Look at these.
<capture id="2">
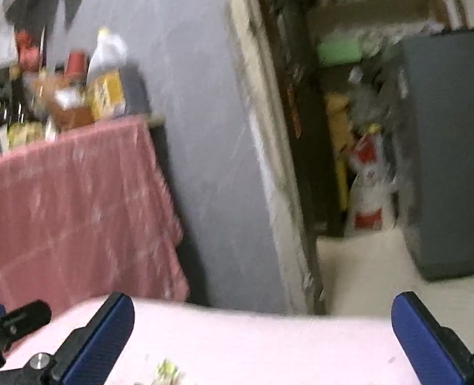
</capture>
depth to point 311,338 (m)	0.23
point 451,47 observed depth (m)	0.63
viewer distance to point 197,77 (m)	0.60
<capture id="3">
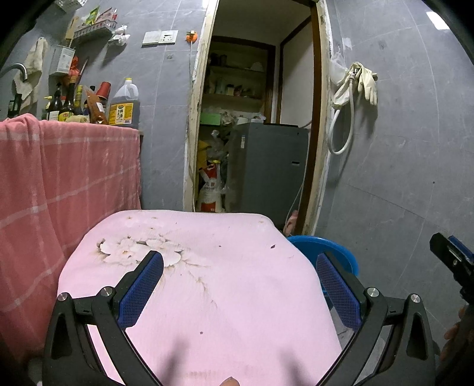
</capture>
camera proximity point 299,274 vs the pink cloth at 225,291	pink cloth at 225,291
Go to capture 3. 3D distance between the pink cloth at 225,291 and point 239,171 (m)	1.16
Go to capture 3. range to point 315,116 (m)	0.93
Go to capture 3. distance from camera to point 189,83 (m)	0.67
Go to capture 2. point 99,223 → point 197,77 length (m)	0.35
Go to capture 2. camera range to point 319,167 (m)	1.37
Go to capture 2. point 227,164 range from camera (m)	0.64
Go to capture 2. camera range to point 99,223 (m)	0.47
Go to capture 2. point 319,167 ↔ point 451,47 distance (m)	0.83
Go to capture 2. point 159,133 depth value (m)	0.68
